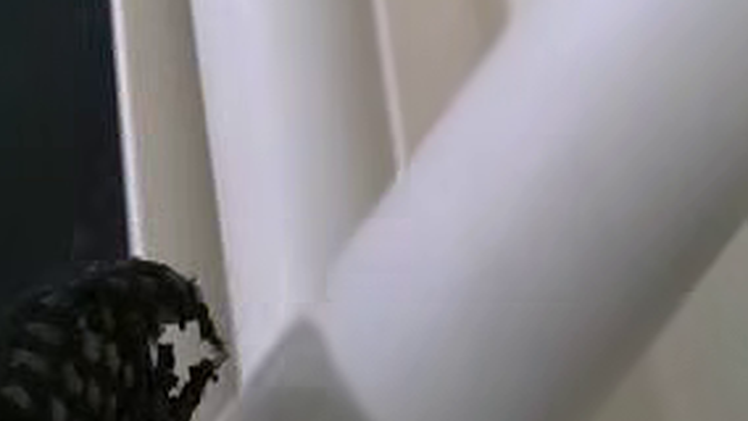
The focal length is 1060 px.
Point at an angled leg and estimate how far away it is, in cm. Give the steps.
Position in the image: (675, 53)
Endpoints: (435, 129), (672, 314)
Apparent size = sqrt((672 - 435)**2 + (314 - 129)**2) = 301 px
Real size ~ 3.0 cm
Distance = focal length * real size / apparent size = 1060 * 3.0 / 301 = 10.6 cm
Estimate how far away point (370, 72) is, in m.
0.156
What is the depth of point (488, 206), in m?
0.099
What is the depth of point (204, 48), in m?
0.166
